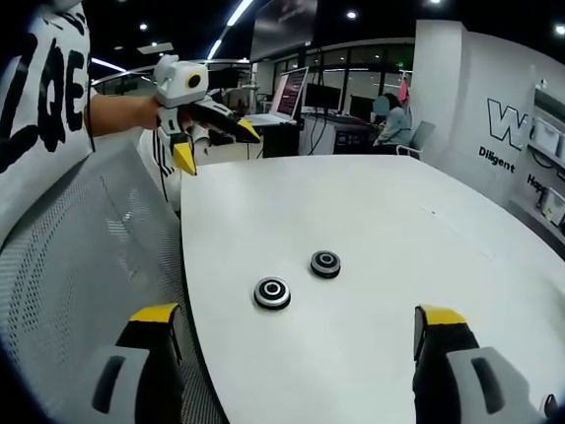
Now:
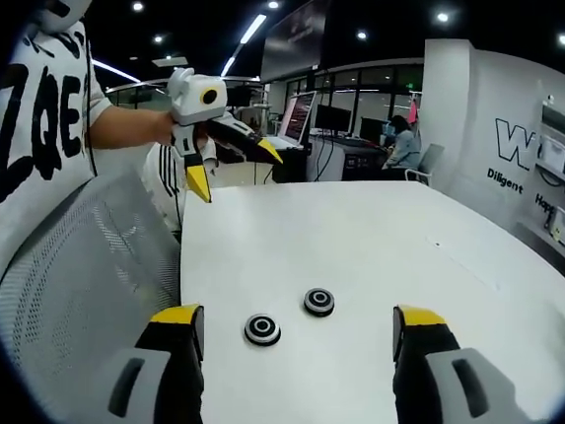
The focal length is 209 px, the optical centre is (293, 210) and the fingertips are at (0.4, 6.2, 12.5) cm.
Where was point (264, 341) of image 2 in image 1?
[274, 305]
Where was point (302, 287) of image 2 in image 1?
[307, 251]
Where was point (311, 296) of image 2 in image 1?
[317, 257]
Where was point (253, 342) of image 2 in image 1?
[263, 306]
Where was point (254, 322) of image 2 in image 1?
[264, 286]
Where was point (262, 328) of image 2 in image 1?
[272, 291]
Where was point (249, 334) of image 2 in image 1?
[259, 298]
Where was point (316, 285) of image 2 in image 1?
[321, 248]
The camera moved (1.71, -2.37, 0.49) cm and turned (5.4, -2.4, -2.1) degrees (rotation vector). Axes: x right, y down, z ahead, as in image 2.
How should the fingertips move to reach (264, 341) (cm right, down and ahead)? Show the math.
In image 1: (274, 305)
Lens distortion: too large to triangulate
Estimated depth ≈ 20.5 cm
Right of the camera ≈ -3.3 cm
Down from the camera ≈ 15.1 cm
From the fingertips = (right, down, depth) - fingertips = (-3.3, 15.1, 20.5) - (0.4, 6.2, 12.5) = (-3.7, 8.9, 8.0) cm
Is that point where the fingertips would close? no
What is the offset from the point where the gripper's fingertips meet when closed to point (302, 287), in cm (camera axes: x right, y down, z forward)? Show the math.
In image 1: (307, 251)
Lens distortion: too large to triangulate
Estimated depth ≈ 30.9 cm
Right of the camera ≈ 1.4 cm
Down from the camera ≈ 11.9 cm
From the fingertips = (right, down, depth) - fingertips = (1.4, 11.9, 30.9) - (0.4, 6.2, 12.5) = (1.0, 5.7, 18.4) cm
Is that point where the fingertips would close? no
